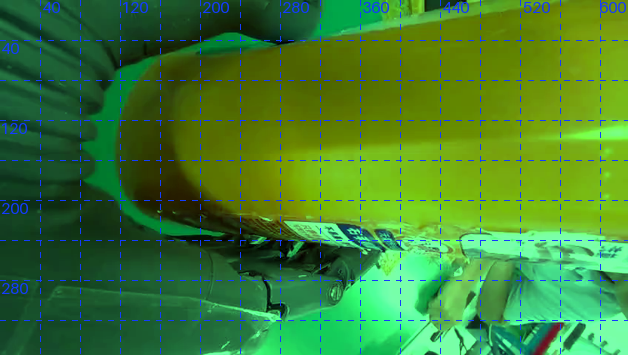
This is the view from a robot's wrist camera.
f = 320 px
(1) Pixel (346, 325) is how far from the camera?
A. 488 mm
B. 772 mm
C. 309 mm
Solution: A. 488 mm
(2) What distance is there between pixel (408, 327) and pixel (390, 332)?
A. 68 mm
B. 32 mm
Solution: A. 68 mm
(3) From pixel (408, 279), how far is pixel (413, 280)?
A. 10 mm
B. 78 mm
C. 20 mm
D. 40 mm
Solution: C. 20 mm
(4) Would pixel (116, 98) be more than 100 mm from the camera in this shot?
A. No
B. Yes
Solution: B. Yes
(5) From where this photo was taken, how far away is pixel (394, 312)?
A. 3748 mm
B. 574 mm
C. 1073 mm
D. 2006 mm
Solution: B. 574 mm
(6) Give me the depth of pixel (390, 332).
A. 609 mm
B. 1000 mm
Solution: A. 609 mm
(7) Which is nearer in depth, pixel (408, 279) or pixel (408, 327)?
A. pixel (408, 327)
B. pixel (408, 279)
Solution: B. pixel (408, 279)
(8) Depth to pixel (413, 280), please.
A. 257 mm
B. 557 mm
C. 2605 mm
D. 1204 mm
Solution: B. 557 mm
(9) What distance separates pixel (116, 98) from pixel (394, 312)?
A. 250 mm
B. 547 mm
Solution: B. 547 mm
